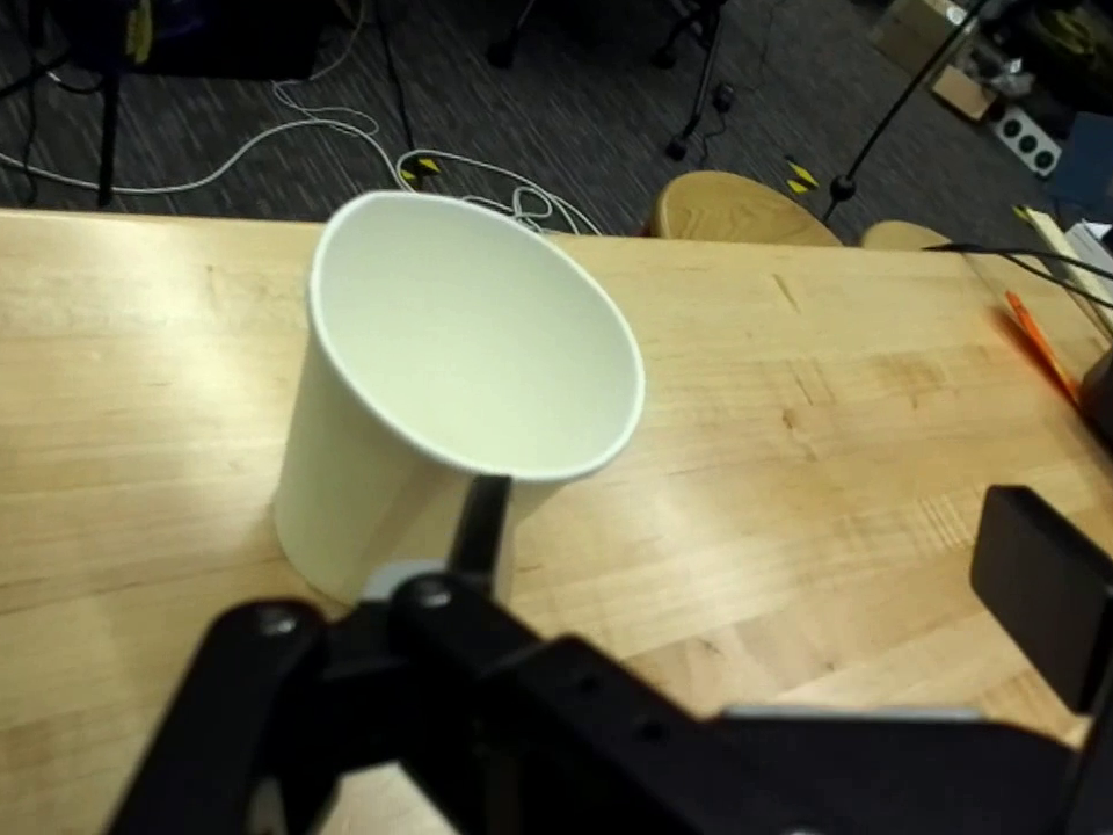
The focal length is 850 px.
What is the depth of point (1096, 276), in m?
0.642
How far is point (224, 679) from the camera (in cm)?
9.4
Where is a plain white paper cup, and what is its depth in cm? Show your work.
Pixel: (344, 486)
Edges: (299, 385), (630, 438)
Apparent span = √((630 − 299)² + (438 − 385)²) = 335 px
Real span ≈ 7.3 cm
Depth = focal length × real span / apparent span = 850 × 7.3 / 335 = 18.5 cm
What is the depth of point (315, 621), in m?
0.105
